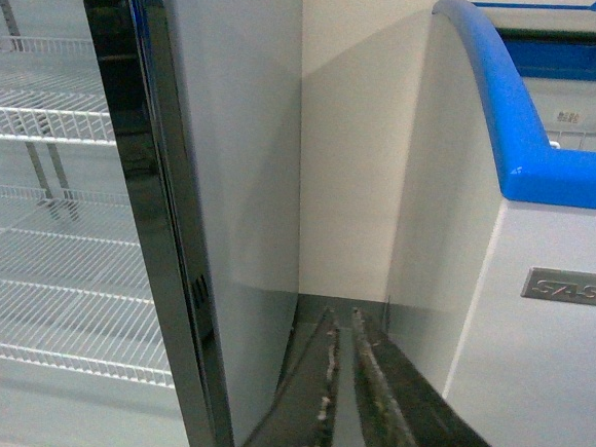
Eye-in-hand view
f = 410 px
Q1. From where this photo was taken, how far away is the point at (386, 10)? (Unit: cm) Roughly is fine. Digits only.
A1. 69

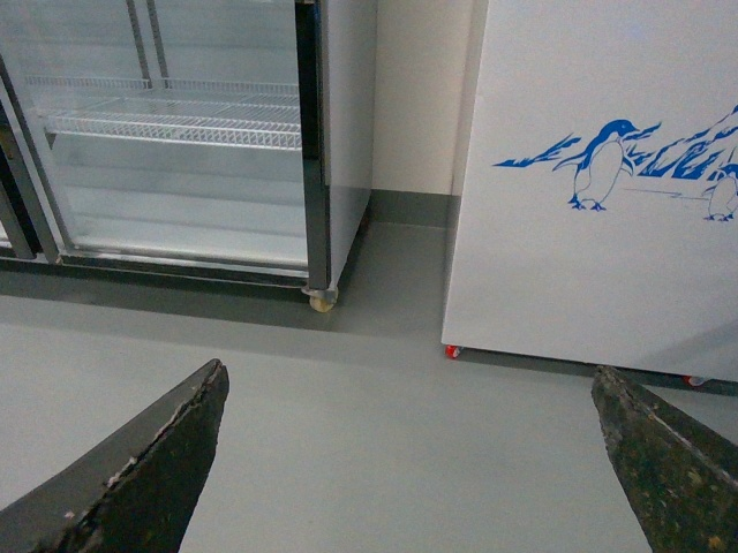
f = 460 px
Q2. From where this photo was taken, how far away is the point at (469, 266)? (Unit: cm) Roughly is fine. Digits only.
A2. 69

